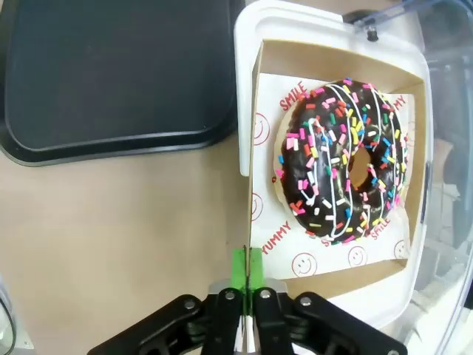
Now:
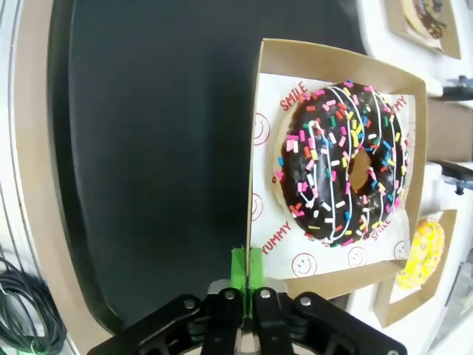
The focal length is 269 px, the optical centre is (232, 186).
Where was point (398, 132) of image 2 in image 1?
moved
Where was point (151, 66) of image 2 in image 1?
out of view
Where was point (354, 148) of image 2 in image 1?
moved
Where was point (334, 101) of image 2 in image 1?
moved
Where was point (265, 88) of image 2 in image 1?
moved
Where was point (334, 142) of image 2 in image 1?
moved
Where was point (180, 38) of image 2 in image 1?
out of view
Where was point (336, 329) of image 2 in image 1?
on the gripper
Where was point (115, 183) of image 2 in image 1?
[32, 25]
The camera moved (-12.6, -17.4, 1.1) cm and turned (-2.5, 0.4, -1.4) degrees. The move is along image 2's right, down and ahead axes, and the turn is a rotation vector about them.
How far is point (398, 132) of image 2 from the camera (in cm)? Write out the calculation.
Match in image 1: it moved, so can't triangulate
Depth by eye: about 13.0 cm
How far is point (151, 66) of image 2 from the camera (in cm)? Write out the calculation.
Match in image 1: out of view, so can't triangulate
Depth by eye: about 15.2 cm
